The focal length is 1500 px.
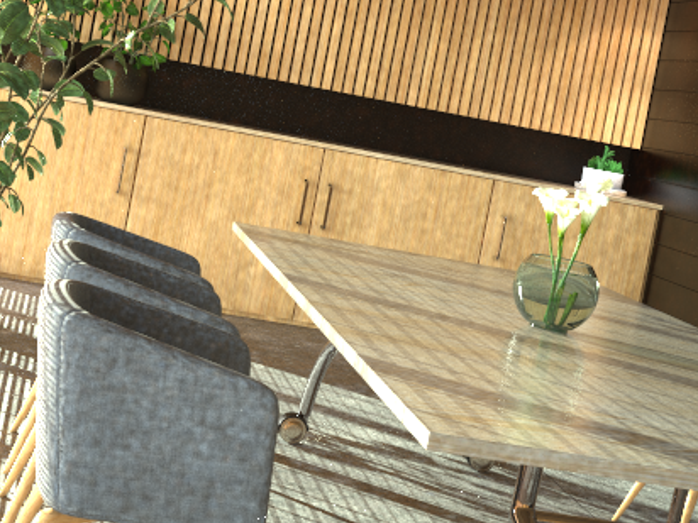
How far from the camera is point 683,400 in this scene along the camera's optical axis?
13.8 feet

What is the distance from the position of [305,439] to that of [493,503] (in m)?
0.99

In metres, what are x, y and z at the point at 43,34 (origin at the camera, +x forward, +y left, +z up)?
(8.38, 1.73, 1.28)

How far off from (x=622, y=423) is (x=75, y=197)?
6.86 meters

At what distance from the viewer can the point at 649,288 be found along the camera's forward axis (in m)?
10.7

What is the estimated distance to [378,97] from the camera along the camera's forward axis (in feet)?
35.7

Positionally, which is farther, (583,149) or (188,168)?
(583,149)

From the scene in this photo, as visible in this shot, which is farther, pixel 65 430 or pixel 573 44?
pixel 573 44

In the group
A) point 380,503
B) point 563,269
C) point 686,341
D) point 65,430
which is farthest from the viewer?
point 380,503

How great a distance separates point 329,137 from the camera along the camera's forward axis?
11.1 meters

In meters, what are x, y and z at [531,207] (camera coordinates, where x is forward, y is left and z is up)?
(10.56, -1.28, 0.38)

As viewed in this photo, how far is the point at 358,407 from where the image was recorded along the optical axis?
26.3ft

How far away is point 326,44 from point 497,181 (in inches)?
62.5

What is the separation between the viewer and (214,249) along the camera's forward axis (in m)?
10.2

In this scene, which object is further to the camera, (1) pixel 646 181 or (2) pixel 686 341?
(1) pixel 646 181

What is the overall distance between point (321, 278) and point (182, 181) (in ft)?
15.9

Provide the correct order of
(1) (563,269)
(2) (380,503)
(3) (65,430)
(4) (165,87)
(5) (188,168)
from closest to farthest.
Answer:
1. (3) (65,430)
2. (1) (563,269)
3. (2) (380,503)
4. (5) (188,168)
5. (4) (165,87)

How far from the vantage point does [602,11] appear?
1109cm

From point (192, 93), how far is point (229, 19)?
63 cm

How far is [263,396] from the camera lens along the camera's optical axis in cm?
378

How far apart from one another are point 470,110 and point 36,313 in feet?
12.3

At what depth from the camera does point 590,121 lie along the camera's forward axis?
36.7ft

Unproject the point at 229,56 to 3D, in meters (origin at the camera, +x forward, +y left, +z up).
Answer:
(10.64, 0.85, 1.46)
